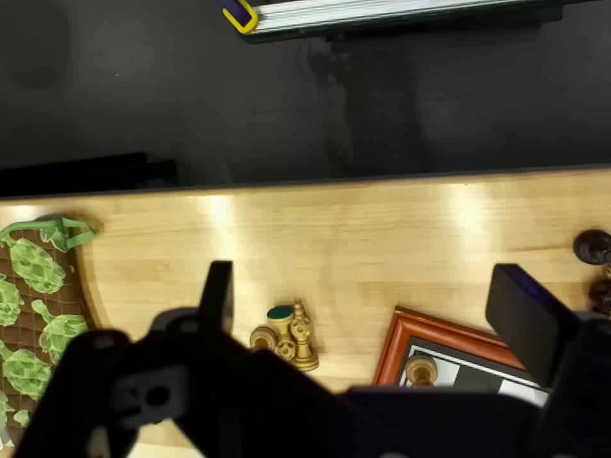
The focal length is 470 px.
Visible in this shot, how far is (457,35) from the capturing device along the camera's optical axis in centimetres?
129.9

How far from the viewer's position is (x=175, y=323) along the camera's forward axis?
112 millimetres

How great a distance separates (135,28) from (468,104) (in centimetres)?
103.4

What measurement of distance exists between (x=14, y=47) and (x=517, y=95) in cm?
157.8

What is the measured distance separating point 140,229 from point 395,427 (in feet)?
1.555

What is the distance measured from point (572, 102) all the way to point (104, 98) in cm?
139.9

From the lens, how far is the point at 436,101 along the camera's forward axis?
1.347 m

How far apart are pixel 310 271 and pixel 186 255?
5.44 inches

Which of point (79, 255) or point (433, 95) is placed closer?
point (79, 255)

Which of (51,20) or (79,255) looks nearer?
(79,255)

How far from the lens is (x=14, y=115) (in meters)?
1.566

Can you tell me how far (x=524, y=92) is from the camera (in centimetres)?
130.1

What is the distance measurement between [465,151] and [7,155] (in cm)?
153.4

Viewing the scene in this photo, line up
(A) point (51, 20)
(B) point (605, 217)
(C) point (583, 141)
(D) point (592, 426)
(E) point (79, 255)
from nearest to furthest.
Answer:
1. (D) point (592, 426)
2. (B) point (605, 217)
3. (E) point (79, 255)
4. (C) point (583, 141)
5. (A) point (51, 20)

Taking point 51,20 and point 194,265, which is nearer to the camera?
point 194,265

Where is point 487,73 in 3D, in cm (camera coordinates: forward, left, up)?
(130.7, -49.4, 42.5)

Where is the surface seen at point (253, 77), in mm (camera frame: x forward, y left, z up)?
(1423, 160, 465)

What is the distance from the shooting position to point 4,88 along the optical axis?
1.546 metres

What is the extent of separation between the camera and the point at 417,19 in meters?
0.529

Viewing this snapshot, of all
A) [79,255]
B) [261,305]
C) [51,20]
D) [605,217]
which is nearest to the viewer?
[605,217]

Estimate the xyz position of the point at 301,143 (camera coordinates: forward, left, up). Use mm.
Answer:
(1442, 12, 264)

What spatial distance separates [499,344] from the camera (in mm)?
442

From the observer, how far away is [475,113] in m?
1.334
